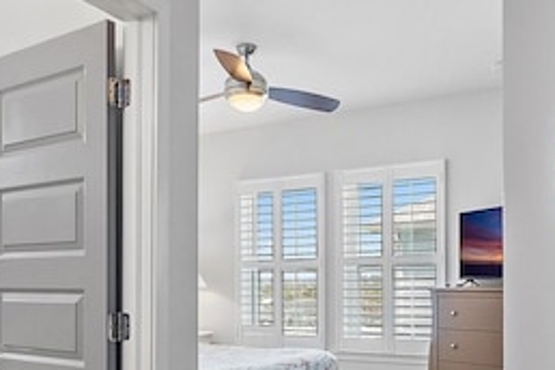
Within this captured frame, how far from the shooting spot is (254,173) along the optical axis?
6.06m

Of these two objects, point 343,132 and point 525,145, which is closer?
point 525,145

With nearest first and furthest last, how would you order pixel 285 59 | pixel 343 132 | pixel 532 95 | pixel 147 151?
pixel 532 95 < pixel 147 151 < pixel 285 59 < pixel 343 132

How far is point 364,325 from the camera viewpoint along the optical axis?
5.24 m

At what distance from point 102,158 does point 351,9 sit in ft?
6.89

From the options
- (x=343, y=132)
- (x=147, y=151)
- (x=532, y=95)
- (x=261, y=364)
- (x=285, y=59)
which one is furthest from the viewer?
(x=343, y=132)

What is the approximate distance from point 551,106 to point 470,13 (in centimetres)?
235

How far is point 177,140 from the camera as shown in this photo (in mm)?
2096

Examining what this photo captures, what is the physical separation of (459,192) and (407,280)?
84cm

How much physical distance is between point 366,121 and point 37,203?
12.3ft

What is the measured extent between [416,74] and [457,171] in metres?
0.90

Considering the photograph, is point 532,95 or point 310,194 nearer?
point 532,95

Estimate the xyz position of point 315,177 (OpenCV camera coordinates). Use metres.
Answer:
(0.35, -0.04, 5.64)

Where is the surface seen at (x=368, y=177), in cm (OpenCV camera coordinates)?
(81, -4, 540)

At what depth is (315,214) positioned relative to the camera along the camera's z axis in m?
5.60

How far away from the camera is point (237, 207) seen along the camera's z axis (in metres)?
6.09

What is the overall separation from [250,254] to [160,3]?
4.06 m

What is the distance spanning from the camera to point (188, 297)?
2073 mm

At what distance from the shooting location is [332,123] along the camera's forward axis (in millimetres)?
5708

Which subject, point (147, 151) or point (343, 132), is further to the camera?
point (343, 132)

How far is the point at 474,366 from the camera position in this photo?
158 inches

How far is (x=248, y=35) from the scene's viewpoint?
402 centimetres

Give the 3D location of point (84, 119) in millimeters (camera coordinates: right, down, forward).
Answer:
(-635, -202, 2109)
